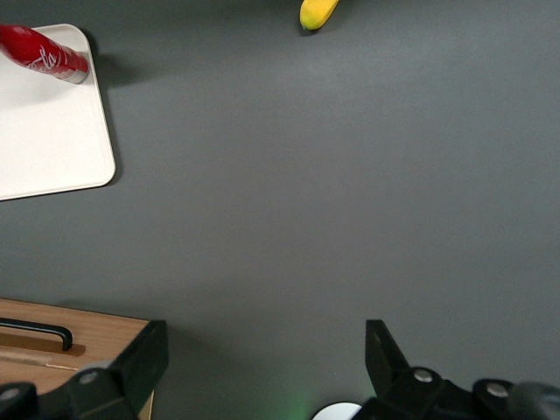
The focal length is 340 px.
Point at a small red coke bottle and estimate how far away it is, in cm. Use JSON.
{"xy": [24, 45], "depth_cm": 41.4}
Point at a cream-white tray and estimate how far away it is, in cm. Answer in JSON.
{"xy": [55, 142], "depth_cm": 56.9}
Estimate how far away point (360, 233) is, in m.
0.610
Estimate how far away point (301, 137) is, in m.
0.580
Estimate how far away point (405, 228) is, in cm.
61.1
